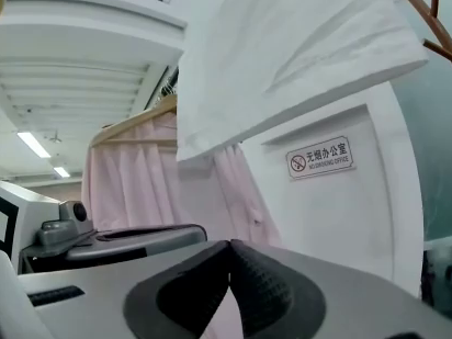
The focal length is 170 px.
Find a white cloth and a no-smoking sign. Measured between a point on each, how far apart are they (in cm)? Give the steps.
White cloth: pixel (292, 42), depth: about 15.8 cm
No-smoking sign: pixel (321, 158), depth: about 55.3 cm
Difference across the image: about 29.1 cm
Depth difference = 55.3 - 15.8 = 39.5 cm
Straight-line distance = sqrt(difference across the image^2 + depth difference^2) = sqrt(29.1^2 + 39.5^2) = 49.1 cm
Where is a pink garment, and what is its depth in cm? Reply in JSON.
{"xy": [150, 178], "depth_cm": 37.0}
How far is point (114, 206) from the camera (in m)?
0.300
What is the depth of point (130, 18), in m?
0.978
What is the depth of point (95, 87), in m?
1.657
